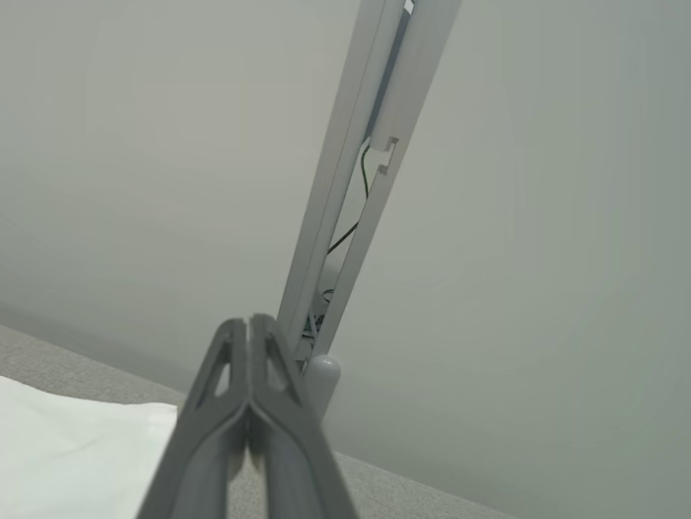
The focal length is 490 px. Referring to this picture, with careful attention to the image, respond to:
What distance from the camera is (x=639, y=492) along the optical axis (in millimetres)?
575

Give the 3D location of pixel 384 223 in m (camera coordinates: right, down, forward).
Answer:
(0.036, -0.035, 0.499)

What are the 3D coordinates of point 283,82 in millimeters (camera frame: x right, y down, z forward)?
(-57, -160, 447)

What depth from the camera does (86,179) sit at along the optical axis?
1.641 ft

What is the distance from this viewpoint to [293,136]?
0.466 m

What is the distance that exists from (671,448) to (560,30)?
418 millimetres

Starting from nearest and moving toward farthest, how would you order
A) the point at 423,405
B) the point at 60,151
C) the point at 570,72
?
the point at 570,72 < the point at 60,151 < the point at 423,405

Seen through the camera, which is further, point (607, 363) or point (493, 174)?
point (607, 363)

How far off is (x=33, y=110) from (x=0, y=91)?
0.136 feet

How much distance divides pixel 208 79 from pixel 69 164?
190 mm

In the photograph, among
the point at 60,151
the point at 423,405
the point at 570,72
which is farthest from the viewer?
the point at 423,405

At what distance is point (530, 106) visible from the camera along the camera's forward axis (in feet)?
1.442

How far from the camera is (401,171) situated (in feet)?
1.565

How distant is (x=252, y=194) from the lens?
49.2cm

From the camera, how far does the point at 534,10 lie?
41.3cm

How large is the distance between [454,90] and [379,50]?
0.235ft

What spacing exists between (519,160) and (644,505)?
414mm

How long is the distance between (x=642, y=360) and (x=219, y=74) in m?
0.476

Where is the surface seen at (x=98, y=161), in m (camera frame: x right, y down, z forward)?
(-0.264, -0.108, 0.490)

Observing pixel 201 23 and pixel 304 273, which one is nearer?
pixel 201 23

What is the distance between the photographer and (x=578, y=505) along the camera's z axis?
1.960 ft

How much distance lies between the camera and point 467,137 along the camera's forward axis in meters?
0.456

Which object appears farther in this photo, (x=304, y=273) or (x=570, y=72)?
(x=304, y=273)
